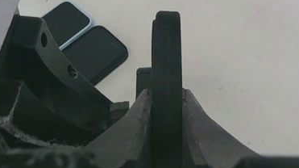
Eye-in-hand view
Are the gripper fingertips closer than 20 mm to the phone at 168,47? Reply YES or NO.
NO.
